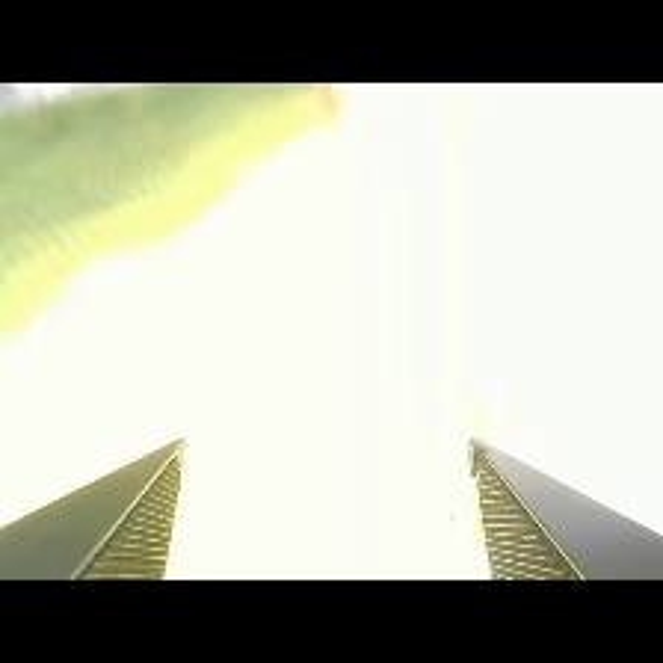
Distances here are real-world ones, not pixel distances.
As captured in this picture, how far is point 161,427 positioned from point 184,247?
0.449 feet

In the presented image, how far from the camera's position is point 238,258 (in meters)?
0.545

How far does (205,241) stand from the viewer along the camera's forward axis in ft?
1.770

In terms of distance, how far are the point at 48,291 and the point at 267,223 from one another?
0.568 feet

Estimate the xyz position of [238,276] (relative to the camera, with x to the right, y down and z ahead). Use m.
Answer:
(-0.054, -0.051, 0.541)

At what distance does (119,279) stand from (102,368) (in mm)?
66

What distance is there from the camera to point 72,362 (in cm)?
48.6

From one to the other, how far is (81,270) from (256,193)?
0.150 metres

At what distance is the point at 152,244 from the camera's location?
0.524 metres

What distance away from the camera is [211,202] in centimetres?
54.9

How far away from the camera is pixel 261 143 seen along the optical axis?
576 millimetres

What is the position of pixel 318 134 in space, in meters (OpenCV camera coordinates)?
(0.008, -0.175, 0.595)

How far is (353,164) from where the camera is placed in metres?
0.597

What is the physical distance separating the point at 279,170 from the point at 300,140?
35mm

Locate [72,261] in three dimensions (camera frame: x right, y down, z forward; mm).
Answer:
(-166, -57, 501)

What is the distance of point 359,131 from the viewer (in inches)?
23.90

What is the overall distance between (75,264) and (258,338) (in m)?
0.141

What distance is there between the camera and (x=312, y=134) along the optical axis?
0.593 meters
